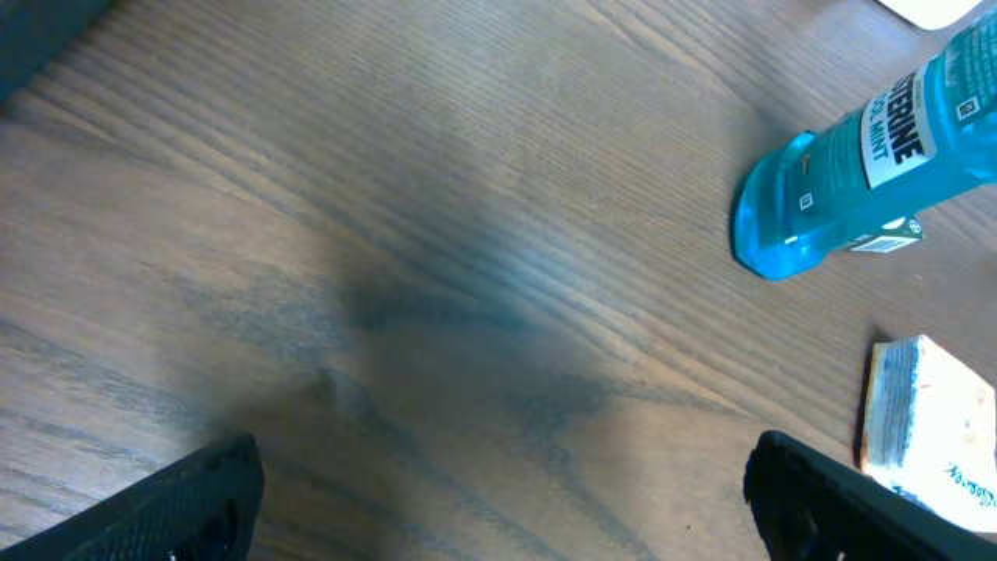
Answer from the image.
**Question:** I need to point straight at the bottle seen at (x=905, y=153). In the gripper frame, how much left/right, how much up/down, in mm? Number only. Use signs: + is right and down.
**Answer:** [+145, -35]

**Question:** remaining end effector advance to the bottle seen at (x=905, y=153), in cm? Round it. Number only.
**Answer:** 11

